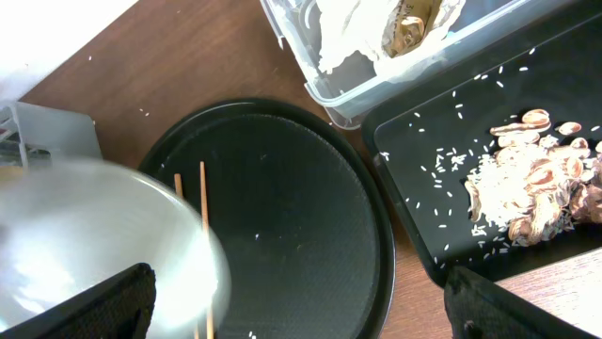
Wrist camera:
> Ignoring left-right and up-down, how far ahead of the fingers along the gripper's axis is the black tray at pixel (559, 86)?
~21.9 cm
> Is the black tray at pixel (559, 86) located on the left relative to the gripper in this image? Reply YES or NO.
NO
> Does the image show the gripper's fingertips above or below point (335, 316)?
above
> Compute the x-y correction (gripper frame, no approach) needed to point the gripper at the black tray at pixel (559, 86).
24.2 cm to the right, 2.4 cm up
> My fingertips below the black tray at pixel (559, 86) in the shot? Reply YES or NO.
YES
